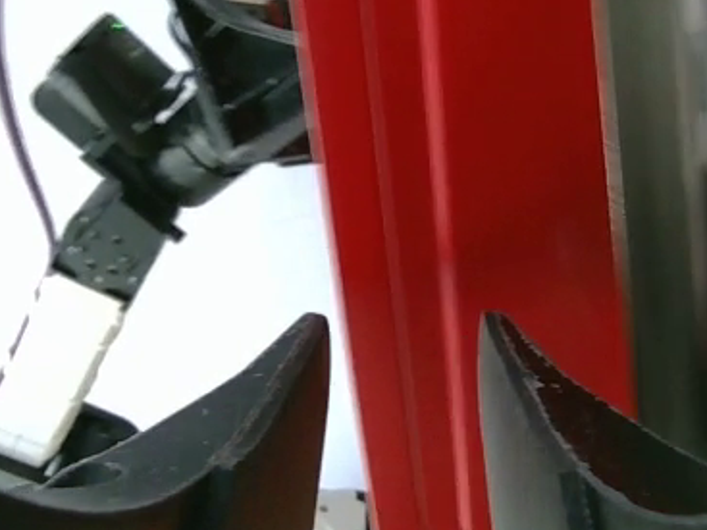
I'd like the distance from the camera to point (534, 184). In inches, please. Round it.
Approximately 6 inches.
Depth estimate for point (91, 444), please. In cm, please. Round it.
Looks like 63 centimeters.
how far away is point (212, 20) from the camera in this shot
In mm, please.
The camera is 368 millimeters from point (212, 20).
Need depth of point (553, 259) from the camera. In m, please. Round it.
Point (553, 259) sits about 0.15 meters away.
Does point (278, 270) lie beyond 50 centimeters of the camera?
yes
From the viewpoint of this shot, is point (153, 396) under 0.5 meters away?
no
